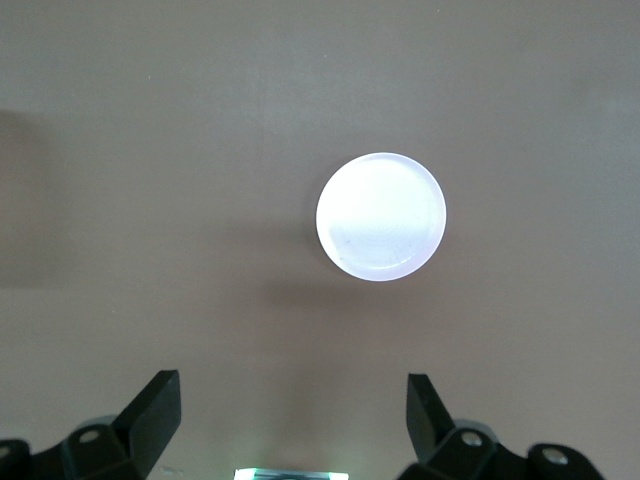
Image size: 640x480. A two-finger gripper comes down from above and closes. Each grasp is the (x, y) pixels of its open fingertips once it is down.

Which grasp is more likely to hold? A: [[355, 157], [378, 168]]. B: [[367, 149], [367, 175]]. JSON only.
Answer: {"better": "B", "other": "too_narrow"}

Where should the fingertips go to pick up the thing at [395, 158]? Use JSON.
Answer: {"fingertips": [[414, 232], [444, 247]]}

